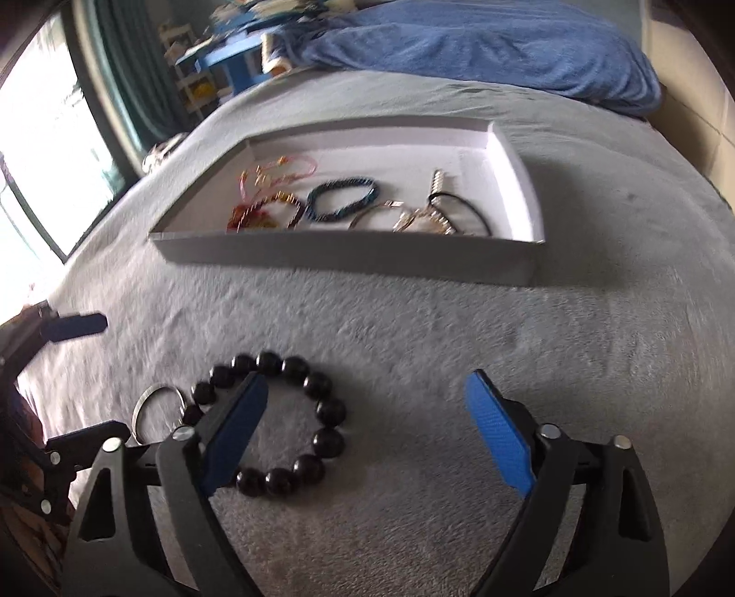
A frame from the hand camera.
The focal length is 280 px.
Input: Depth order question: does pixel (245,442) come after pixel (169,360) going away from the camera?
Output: No.
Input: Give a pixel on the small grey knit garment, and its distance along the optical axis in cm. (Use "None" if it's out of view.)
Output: None
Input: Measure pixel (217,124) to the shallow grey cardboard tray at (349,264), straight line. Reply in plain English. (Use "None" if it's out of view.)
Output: Around 59.0 centimetres, point to point.
